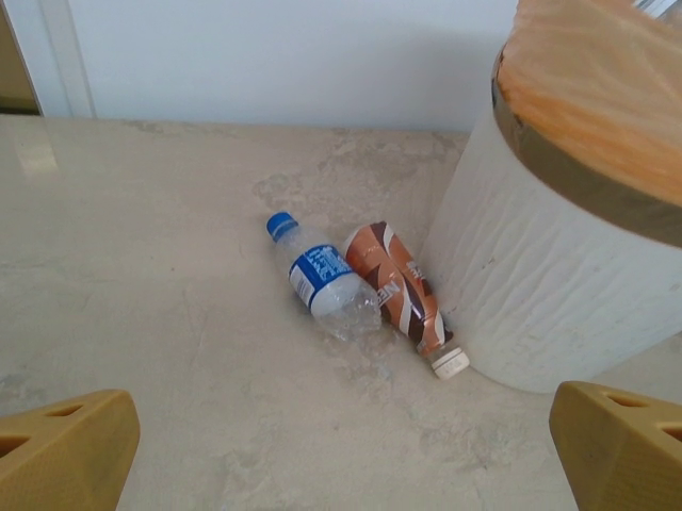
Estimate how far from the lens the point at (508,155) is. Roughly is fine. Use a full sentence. From where the picture was taken, the point at (508,155) is about 29cm away.
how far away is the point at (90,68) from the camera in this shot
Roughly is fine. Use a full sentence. The point at (90,68) sits 52cm from the camera.
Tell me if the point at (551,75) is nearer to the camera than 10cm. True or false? False
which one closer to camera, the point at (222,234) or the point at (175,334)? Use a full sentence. The point at (222,234) and the point at (175,334) differ in depth, and the closer of them is the point at (175,334).
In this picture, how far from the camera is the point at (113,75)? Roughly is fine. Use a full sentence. From the lens, the point at (113,75) is about 53cm away.
